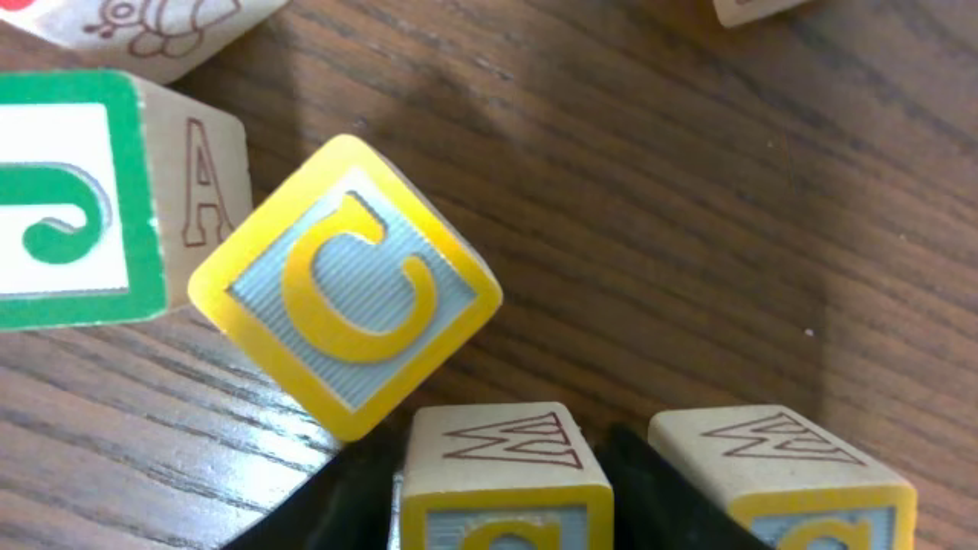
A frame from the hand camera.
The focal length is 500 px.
hmm, the yellow cube at column 347, row 289... left of my hand or right? Format: JSON
Answer: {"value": "left"}
